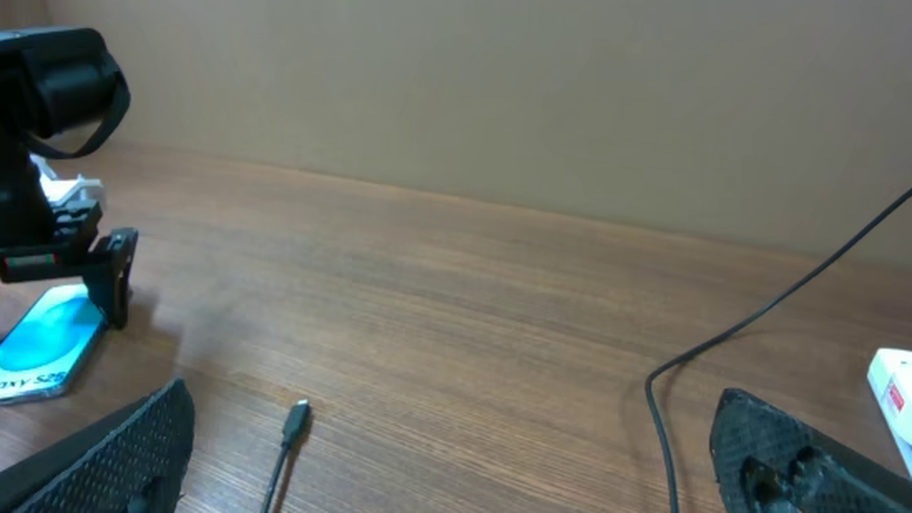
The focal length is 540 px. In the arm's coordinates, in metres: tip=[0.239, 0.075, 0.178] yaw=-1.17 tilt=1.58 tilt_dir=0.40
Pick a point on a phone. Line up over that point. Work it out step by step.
Phone: at (29, 369)
Spot straight below the gripper: below the image
Gap right in the image ≈ -0.294 m
Gap up in the image ≈ 0.220 m
Image right, in the arm's axes = (cos(yaw), sin(yaw)) = (cos(-1.17), sin(-1.17)) = (0.390, -0.921)
Image up, in the arm's axes = (-sin(yaw), cos(yaw)) = (0.921, 0.390)
Move = gap right × image right + gap up × image up = -0.294 × (0.390, -0.921) + 0.220 × (0.921, 0.390) = (0.088, 0.357) m
Target = tip + move = (0.239, 0.075) + (0.088, 0.357) = (0.327, 0.432) m
Distance to move = √(0.088² + 0.357²) = 0.368 m
Lined up before moving (within 0.02 m)? 0.368 ≥ 0.02, so no
